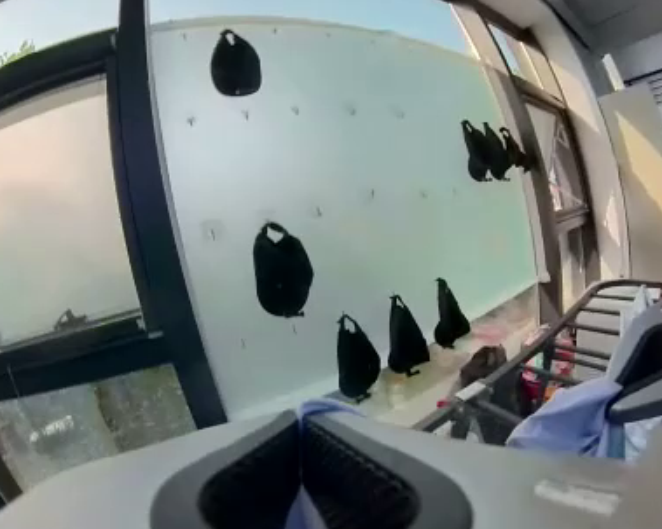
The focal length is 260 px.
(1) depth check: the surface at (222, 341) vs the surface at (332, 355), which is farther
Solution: surface at (332, 355)
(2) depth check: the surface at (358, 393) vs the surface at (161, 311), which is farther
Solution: surface at (358, 393)
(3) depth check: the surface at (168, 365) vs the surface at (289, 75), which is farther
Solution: surface at (289, 75)
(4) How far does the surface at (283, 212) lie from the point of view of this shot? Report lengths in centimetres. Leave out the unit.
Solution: 70.1
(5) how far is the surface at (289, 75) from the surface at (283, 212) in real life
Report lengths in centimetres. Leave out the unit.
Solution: 44.7
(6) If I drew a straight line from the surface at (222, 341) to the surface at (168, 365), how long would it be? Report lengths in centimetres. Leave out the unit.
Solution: 15.4
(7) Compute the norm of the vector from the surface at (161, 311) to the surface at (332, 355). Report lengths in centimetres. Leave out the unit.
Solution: 48.2
